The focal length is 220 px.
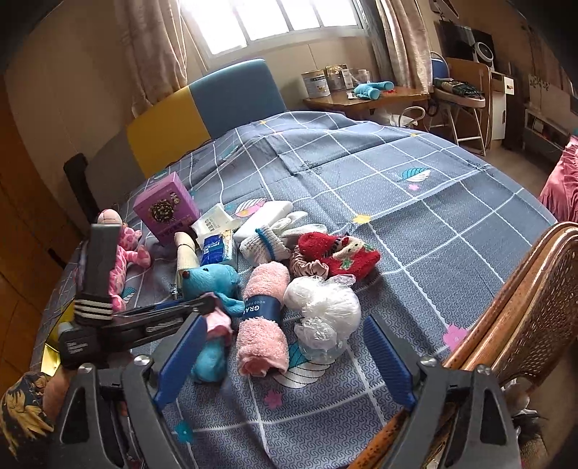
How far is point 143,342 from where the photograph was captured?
0.13 m

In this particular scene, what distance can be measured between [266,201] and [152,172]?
802mm

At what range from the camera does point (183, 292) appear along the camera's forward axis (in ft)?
0.80

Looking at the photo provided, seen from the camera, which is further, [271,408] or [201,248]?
[201,248]

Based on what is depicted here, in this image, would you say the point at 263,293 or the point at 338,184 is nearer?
the point at 263,293

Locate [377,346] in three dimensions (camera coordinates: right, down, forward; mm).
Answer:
(44, 44, 91)

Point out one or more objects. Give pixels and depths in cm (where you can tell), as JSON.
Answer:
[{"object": "wicker chair", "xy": [523, 314]}, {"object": "rolled pink towel", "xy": [263, 317], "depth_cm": 20.3}]

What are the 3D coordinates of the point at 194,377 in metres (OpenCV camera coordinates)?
(-0.086, 0.120, 0.175)

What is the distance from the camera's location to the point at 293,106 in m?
1.11

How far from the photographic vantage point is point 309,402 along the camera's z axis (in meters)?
0.17

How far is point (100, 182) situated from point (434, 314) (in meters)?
1.37

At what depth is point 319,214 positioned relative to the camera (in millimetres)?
339

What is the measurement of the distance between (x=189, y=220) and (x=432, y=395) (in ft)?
1.49

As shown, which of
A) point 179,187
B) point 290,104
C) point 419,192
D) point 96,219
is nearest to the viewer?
point 419,192

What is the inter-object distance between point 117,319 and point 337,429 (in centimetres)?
19.8

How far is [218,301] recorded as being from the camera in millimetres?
234

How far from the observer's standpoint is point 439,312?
17.9 cm

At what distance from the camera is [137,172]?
862 millimetres
